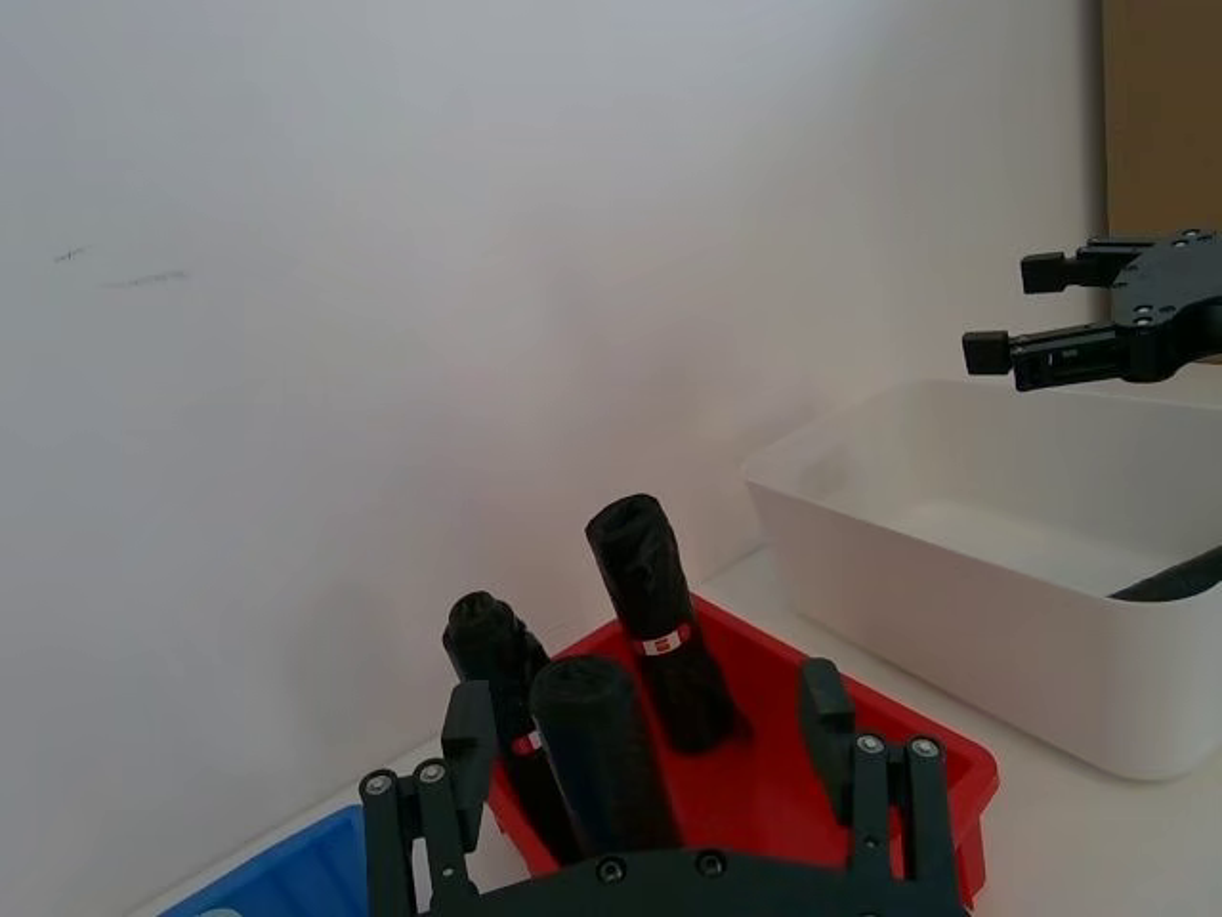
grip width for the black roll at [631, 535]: 0.038 m
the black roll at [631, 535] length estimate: 0.158 m
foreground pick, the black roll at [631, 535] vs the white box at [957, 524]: The black roll
